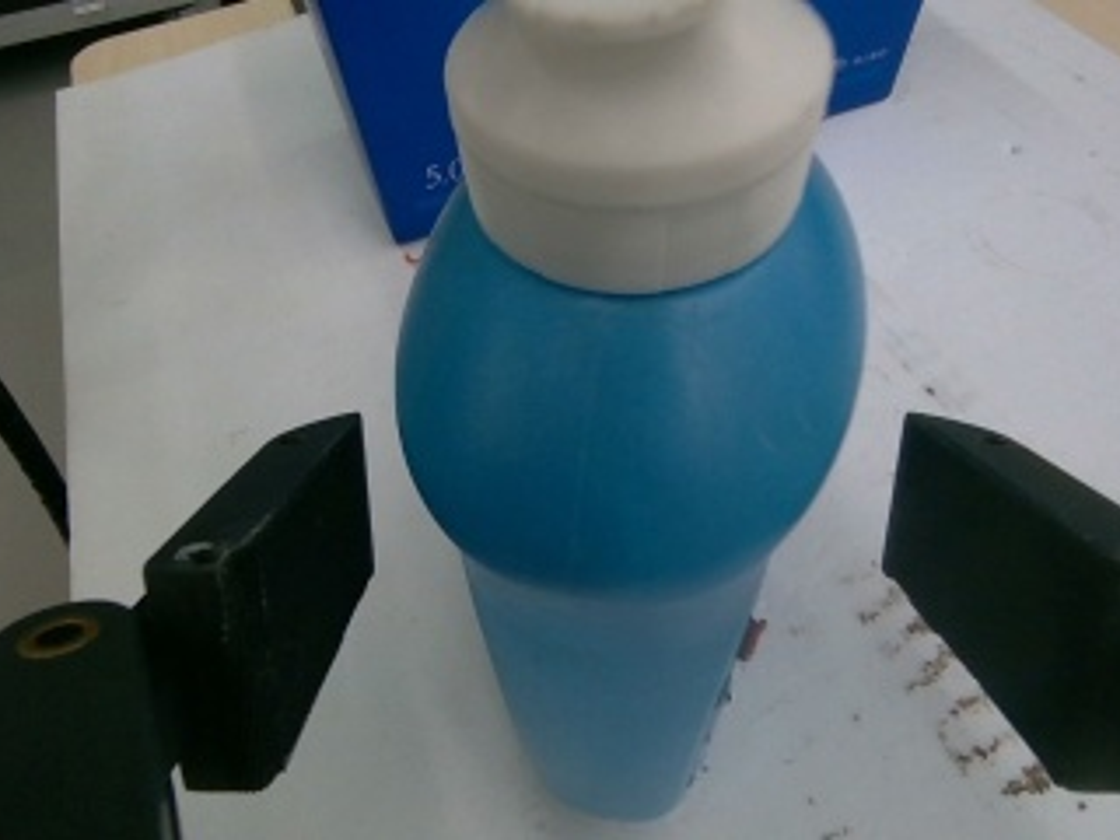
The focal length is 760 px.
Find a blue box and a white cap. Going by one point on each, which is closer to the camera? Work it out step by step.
Blue box: pixel (386, 36), depth ≈ 25.7 cm
White cap: pixel (638, 103), depth ≈ 5.3 cm
Depths: 5.3 < 25.7
Closer to the camera: white cap
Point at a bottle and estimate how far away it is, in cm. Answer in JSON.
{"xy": [628, 358], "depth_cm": 6.8}
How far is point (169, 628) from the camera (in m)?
0.068
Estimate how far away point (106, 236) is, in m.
0.346
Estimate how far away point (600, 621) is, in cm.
8.6
